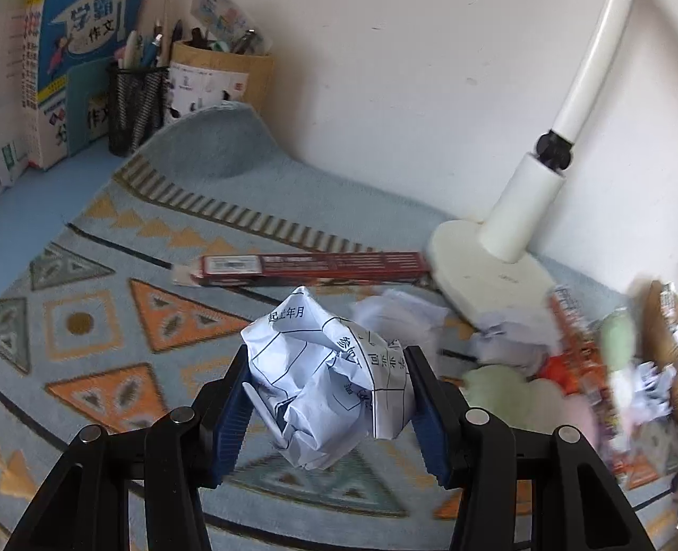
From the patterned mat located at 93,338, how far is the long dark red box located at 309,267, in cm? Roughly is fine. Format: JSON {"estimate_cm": 15}
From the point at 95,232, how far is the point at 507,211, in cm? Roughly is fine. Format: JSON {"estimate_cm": 36}
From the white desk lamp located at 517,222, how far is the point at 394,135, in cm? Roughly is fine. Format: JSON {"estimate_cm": 15}
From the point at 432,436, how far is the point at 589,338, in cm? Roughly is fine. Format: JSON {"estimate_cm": 19}
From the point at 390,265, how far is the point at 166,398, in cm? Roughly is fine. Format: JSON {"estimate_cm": 17}
